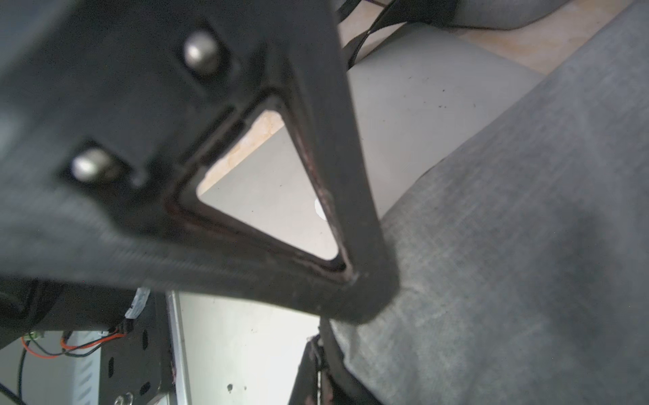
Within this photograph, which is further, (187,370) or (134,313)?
(134,313)

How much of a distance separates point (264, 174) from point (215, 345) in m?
0.129

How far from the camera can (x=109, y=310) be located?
19.2cm

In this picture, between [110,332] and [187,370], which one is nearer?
[187,370]

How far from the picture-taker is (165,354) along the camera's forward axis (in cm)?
17.2

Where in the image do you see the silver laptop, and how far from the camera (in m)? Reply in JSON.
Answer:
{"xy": [404, 115], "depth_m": 0.169}

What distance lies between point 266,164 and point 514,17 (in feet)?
0.715

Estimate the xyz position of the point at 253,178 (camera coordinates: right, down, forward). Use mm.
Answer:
(-62, -28, 208)

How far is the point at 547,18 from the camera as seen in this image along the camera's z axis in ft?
0.531

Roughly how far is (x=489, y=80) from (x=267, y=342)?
221 millimetres

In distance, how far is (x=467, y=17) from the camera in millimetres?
181

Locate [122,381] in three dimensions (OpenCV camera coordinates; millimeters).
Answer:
(-153, 123, 175)

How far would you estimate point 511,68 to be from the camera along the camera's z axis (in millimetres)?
154

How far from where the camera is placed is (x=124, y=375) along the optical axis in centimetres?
17.7

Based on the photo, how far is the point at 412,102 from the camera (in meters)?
0.170

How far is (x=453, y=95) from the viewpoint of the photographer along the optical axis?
0.525 feet

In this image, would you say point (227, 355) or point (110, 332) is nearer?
point (227, 355)

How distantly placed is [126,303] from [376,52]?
0.304 m
